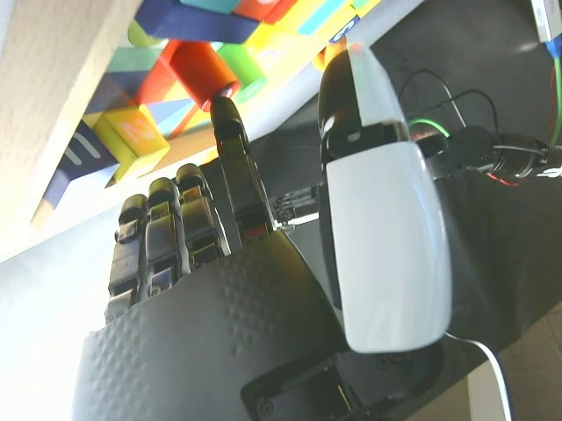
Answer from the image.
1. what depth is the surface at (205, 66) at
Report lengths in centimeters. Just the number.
13.5
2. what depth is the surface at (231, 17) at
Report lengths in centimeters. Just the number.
10.3
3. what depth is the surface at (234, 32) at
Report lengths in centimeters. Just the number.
11.2
